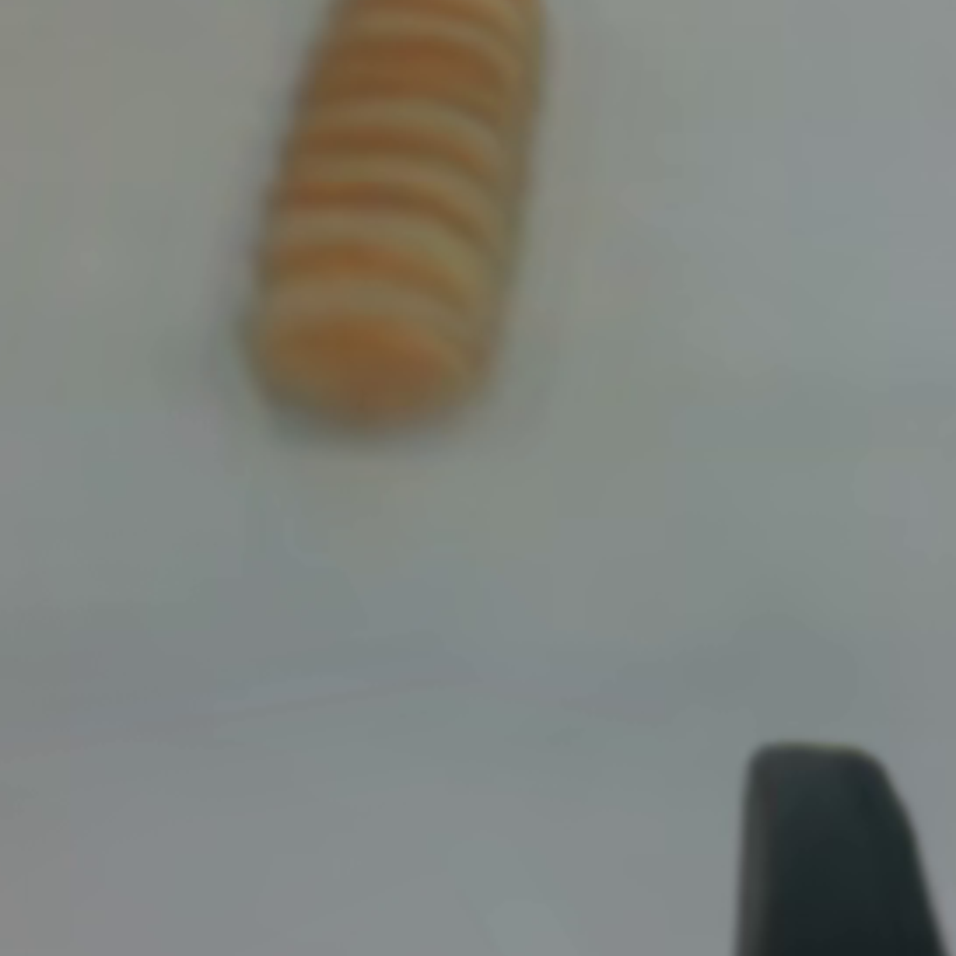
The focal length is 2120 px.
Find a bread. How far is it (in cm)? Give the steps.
Pixel: (400, 180)
Edges: (276, 154), (522, 212)
Span in pixels = sqrt((522 - 276)^2 + (212 - 154)^2) = 253 px
Actual span: about 6.3 cm
Distance from the camera = focal length * actual span / span in pixels = 2120 * 6.3 / 253 = 52.8 cm
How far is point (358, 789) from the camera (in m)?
0.472
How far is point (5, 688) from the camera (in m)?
0.485
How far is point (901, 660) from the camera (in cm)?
49.0
